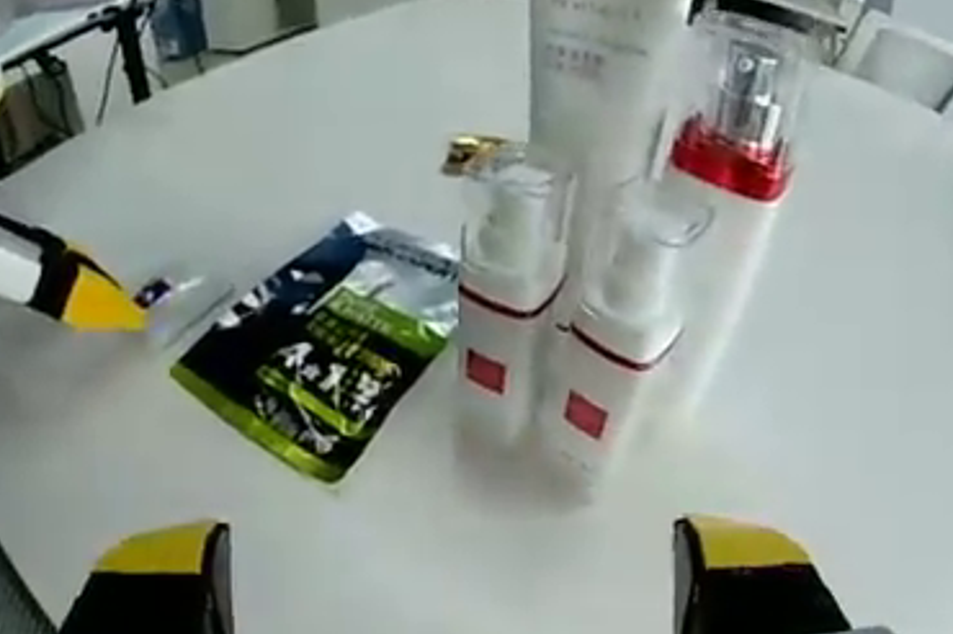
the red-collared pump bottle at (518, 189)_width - 29 millimetres.
